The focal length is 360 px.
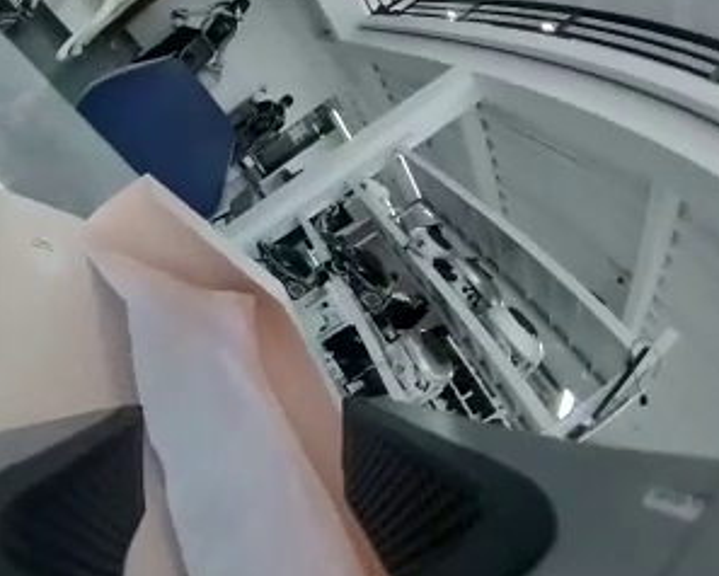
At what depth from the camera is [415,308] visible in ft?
8.096

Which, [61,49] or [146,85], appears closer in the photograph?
[146,85]

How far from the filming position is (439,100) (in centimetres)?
250.4

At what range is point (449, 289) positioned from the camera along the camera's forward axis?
178.3cm

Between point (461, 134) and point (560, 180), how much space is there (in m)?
1.051

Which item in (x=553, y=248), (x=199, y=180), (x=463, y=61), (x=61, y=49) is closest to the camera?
(x=199, y=180)

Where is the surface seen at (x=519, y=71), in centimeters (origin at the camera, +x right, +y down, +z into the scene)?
(114.0, -136.3, 222.7)

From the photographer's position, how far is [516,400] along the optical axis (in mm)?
1429

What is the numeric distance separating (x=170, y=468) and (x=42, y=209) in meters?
0.158

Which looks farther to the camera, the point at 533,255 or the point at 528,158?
the point at 528,158

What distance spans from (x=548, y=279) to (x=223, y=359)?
175.2 cm

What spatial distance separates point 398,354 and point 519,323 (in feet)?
1.787

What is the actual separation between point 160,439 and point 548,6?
166.38 inches

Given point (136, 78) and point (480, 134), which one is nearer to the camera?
point (136, 78)

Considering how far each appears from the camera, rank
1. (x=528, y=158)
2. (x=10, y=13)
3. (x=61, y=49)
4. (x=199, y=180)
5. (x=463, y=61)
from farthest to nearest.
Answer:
(x=528, y=158) → (x=463, y=61) → (x=61, y=49) → (x=10, y=13) → (x=199, y=180)

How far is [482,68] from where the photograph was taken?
7.933ft

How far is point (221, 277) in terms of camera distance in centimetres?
28.9

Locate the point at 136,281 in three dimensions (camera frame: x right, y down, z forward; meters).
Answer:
(-0.139, -0.001, 0.203)

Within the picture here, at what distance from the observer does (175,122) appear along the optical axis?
72.3 cm

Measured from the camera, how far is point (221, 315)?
29.4cm

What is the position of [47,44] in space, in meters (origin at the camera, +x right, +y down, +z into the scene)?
(-1.943, -1.596, 1.457)

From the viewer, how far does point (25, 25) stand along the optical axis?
125.5cm

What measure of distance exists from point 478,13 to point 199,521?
4.620 meters
